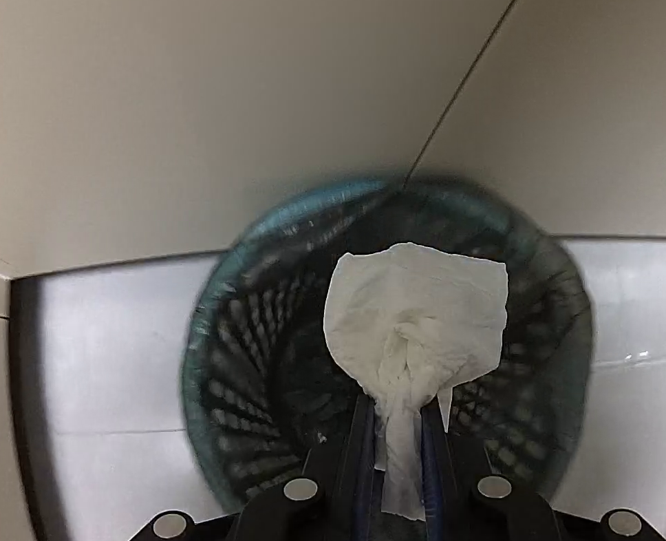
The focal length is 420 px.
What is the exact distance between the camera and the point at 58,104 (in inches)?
5.90

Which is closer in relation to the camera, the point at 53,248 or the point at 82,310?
the point at 53,248

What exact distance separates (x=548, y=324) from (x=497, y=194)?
107 millimetres

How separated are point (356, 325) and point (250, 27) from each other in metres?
0.114

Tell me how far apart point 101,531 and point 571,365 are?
575mm

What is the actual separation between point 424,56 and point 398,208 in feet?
0.428

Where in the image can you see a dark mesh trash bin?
[261, 354]

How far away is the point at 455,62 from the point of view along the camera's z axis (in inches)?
6.37

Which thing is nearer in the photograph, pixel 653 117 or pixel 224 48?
pixel 224 48

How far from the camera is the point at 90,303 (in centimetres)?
48.7

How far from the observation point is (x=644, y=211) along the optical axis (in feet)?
1.153

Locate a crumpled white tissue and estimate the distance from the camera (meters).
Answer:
(415, 319), 0.129 meters

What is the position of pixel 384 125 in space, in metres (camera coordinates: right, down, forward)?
(0.025, -0.075, 0.210)

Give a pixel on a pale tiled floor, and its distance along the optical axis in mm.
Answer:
(639,326), 547 mm

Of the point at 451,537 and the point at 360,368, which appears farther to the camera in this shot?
the point at 360,368

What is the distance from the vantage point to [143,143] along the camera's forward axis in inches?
7.76

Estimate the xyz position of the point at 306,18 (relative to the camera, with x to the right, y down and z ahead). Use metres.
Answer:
(-0.012, -0.091, 0.134)

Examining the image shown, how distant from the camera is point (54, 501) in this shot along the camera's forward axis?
41.3 cm

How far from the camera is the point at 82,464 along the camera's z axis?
439 mm

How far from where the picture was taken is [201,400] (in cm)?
25.5
